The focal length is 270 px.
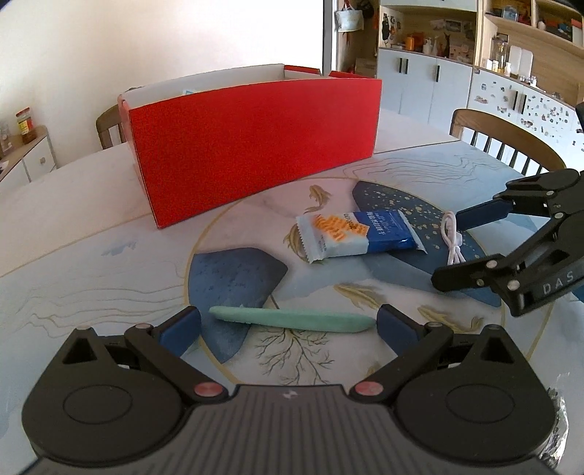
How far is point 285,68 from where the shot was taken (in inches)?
15.67

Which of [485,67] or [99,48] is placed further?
[485,67]

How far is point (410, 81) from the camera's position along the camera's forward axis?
1889mm

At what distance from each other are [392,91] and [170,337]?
2.67m

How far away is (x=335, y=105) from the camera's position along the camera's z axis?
0.26 m

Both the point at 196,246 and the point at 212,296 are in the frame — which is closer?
the point at 212,296

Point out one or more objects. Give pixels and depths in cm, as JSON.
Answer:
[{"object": "green pen-like stick", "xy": [292, 320], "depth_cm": 14.7}, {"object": "red box", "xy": [256, 145], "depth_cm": 23.3}, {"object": "pale table", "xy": [73, 226], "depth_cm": 23.2}]

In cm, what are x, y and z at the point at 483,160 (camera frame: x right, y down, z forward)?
(35.0, -14.9, 38.3)

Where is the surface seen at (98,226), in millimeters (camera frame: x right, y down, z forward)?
(-195, -17, 231)

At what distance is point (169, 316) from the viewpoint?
15.7 cm

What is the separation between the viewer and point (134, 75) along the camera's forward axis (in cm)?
79.3

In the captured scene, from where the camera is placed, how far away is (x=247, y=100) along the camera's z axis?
19.9 cm

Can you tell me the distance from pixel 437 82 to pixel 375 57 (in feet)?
2.59

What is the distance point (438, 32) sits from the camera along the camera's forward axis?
5.335 feet

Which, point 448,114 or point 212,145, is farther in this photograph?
point 448,114

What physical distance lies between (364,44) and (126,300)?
10.442 feet

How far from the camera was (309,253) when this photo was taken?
0.19 metres

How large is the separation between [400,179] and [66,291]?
35.7 cm
